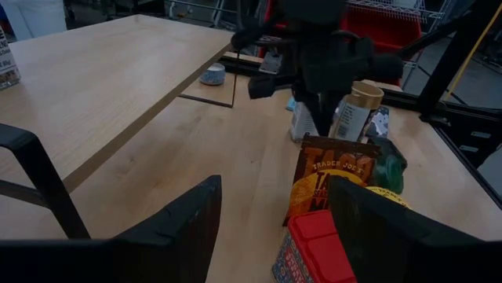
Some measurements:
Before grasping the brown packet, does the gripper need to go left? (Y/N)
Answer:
N
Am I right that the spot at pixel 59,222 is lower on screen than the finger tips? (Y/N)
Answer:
Y
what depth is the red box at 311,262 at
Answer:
0.189 m
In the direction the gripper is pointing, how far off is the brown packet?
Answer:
0.143 m
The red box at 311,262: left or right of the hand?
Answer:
right
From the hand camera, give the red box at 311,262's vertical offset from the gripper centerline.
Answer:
down by 0.092 m
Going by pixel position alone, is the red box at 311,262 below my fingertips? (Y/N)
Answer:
Y
